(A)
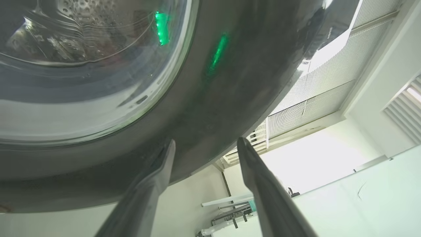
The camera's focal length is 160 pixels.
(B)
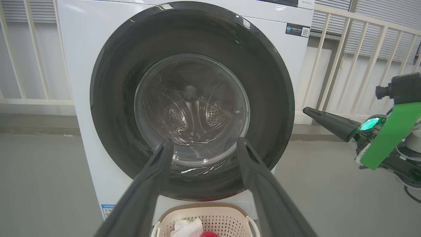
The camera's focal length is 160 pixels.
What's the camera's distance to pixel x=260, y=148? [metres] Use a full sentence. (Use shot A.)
The z-distance from the camera to pixel x=260, y=148 is 2.91 m.
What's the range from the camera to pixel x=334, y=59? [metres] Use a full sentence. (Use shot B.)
Relative to the camera, pixel x=334, y=59 sits at a depth of 1.42 m.
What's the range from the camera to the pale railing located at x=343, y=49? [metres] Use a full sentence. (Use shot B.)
Measured from the camera, the pale railing located at x=343, y=49 is 1.39 m away.
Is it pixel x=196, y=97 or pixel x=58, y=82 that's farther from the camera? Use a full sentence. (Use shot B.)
As for pixel x=196, y=97 and pixel x=58, y=82, the farther away is pixel x=58, y=82.
